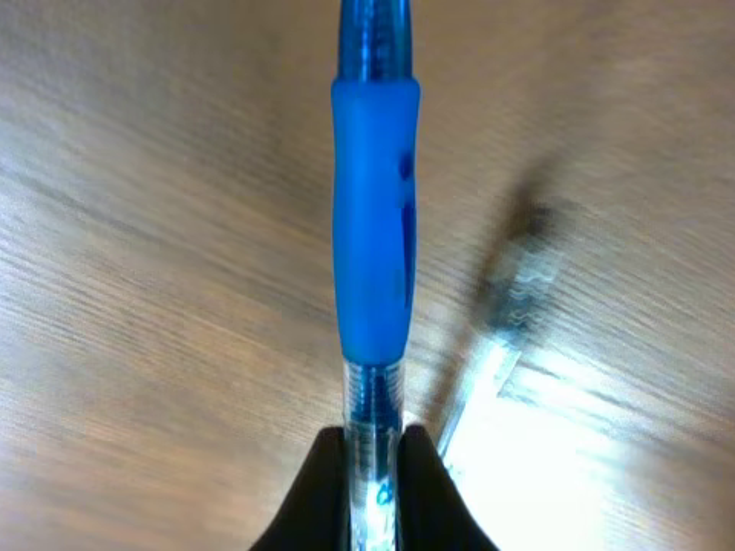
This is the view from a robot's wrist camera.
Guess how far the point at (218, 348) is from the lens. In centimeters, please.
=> 13.6
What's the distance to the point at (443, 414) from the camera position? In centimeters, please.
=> 14.8
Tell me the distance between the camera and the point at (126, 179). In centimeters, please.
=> 11.5
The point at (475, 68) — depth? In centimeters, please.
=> 10.5
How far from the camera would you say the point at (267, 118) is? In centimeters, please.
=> 10.9
